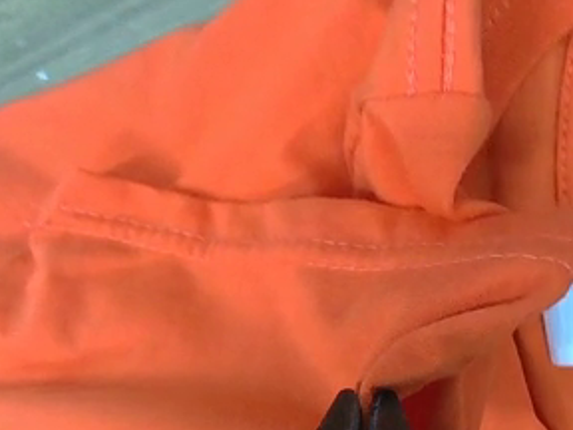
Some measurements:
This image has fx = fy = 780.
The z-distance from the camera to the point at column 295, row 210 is 20.4 cm.
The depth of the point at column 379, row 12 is 19.6 cm.
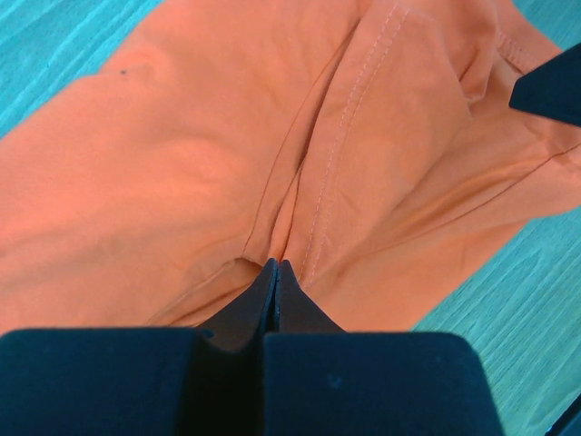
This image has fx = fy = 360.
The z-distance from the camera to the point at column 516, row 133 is 20.8 cm.
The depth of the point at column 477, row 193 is 20.7 cm.
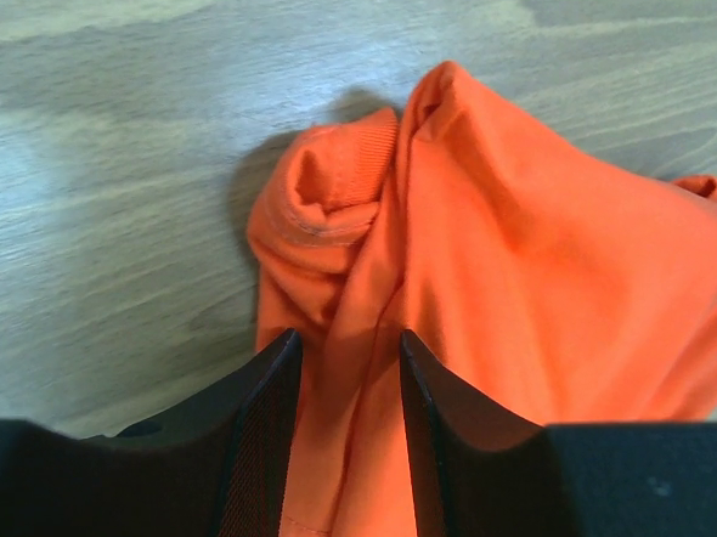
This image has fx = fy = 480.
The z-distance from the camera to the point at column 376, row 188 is 14.5 cm.
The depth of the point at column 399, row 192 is 14.4 cm.
